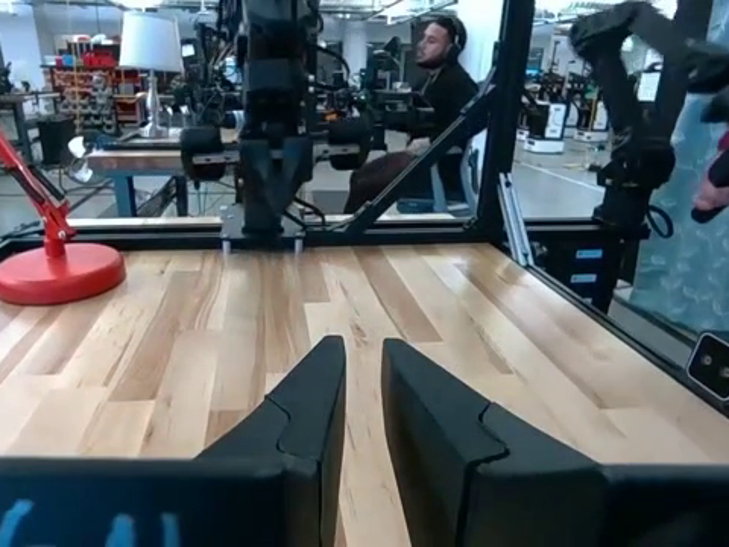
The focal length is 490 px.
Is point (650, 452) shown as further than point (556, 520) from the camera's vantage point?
Yes

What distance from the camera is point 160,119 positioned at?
82.11 inches

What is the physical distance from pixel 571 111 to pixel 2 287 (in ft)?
16.653

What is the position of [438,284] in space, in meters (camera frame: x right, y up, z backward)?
(0.091, -0.014, -0.626)

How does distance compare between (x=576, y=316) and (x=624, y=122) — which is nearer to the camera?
(x=576, y=316)

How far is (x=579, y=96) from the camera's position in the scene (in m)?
4.668

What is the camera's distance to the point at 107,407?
1.201 ft

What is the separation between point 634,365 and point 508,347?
109 millimetres

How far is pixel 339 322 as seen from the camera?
0.521 meters

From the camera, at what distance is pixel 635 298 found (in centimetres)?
251.5

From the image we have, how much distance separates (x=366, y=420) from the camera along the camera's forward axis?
1.212 ft

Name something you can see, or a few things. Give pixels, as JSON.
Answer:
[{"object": "person", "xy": [447, 76]}]

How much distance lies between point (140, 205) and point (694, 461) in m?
1.808

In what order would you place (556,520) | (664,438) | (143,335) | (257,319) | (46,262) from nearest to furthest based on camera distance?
1. (556,520)
2. (664,438)
3. (143,335)
4. (257,319)
5. (46,262)

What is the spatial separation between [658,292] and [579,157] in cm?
269.8

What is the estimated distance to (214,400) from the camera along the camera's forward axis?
1.261 ft

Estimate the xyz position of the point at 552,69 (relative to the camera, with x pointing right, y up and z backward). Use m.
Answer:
(1.695, 1.859, -4.613)

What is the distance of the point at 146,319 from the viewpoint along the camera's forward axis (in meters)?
0.506
